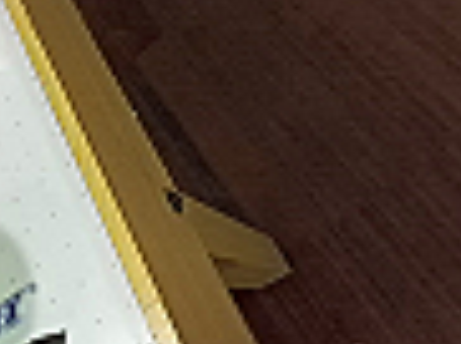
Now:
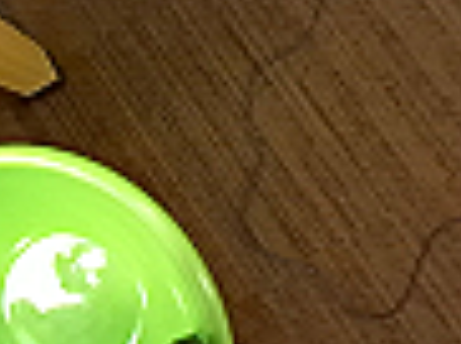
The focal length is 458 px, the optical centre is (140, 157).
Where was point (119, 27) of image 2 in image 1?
[352, 217]
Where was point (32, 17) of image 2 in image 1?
[252, 202]
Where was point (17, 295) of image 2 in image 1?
out of view
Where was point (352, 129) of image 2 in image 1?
out of view
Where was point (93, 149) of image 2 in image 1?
out of view
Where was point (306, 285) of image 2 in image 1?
out of view
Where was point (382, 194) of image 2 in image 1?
out of view
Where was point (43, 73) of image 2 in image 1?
[281, 272]
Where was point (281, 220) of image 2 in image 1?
out of view
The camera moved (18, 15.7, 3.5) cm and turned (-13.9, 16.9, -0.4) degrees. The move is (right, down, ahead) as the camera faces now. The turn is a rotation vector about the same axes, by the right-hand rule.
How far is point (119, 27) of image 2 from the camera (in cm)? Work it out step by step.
Same point in image 1: (352, 217)
Lens distortion: small
With the camera's turn undone = (352, 217) rotated by (13.9, -16.9, 0.4) degrees = (203, 105)
Shift in x = 203 − 119 = 84 px
Pixels from centre = 203 − 140 = 63 px
Depth = (focal length × move right − pixels from centre × move ahead) / shift = (458 × 18 − 63 × 3.5) / 84 = (8244 − 220.5) / 84 = 8023.5 / 84 = 95.5 cm
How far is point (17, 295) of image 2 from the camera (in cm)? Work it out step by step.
Same point in image 1: out of view, so can't triangulate
Estimated depth ≈ 20.9 cm
